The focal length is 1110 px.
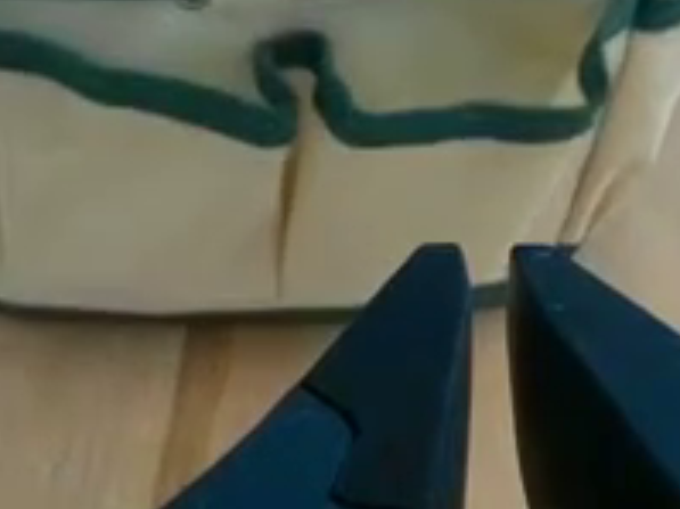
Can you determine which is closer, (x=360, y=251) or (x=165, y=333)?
(x=360, y=251)

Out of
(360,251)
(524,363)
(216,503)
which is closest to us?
(216,503)

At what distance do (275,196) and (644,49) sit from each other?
8.6cm

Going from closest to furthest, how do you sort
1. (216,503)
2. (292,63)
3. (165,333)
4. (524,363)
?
(216,503) → (524,363) → (292,63) → (165,333)

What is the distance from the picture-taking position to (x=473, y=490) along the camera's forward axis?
25.3cm

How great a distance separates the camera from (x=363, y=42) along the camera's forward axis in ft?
0.702

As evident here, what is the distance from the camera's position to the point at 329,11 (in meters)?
0.209

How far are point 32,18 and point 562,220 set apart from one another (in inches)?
5.10

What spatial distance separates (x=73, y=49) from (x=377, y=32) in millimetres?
59

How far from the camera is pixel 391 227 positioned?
25.2 centimetres

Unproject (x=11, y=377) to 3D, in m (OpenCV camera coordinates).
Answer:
(-0.077, 0.028, 0.274)

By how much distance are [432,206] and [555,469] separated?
0.526ft

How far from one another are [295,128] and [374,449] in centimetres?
16.4

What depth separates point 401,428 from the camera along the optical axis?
0.231ft

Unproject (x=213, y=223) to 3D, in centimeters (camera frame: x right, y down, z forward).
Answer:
(-2.8, -0.7, 25.2)

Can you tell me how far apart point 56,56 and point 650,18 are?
0.398ft

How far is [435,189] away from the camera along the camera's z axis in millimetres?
241

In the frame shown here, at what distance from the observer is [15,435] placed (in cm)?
26.1

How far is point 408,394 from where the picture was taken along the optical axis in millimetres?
75

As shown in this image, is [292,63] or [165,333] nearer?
[292,63]

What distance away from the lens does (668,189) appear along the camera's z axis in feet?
1.108

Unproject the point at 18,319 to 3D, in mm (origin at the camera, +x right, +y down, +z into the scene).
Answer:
(-80, 15, 288)
